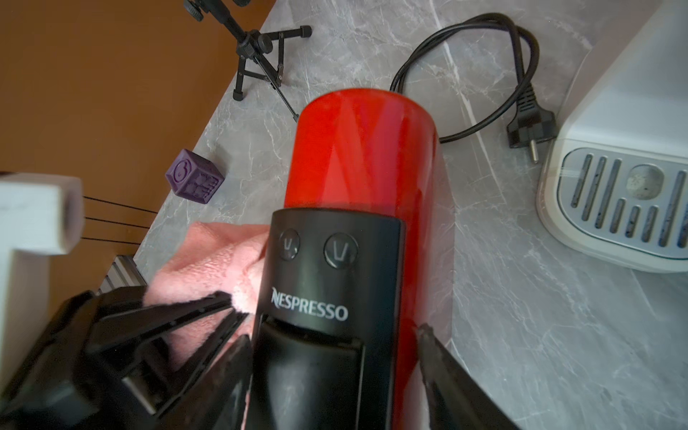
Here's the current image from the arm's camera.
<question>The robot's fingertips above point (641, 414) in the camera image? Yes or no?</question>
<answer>Yes.</answer>
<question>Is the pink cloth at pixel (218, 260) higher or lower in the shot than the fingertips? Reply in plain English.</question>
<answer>In the shot, the pink cloth at pixel (218, 260) appears higher than the fingertips.</answer>
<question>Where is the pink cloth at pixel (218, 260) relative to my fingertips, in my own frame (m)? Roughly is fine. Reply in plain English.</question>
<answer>To get to the pink cloth: 0.07 m to the left, 0.00 m up and 0.05 m forward.</answer>
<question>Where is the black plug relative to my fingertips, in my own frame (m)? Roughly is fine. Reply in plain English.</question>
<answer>To get to the black plug: 0.18 m to the right, 0.05 m up and 0.17 m forward.</answer>
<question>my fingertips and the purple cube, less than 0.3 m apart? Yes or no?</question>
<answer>No</answer>
